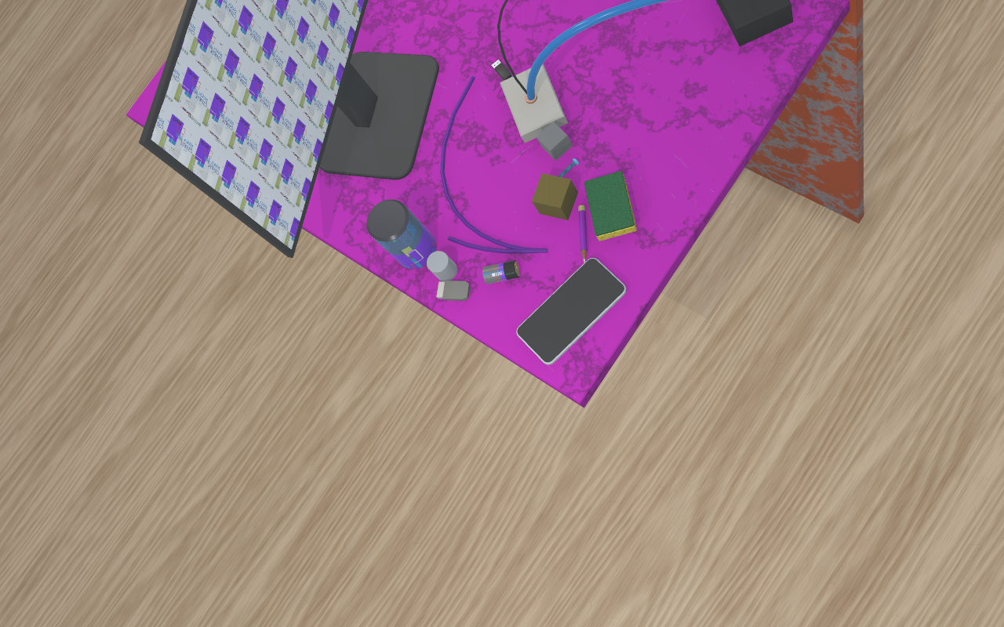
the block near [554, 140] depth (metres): 1.68
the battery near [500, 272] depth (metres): 1.65
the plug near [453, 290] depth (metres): 1.68
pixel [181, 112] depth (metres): 1.35
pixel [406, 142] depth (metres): 1.78
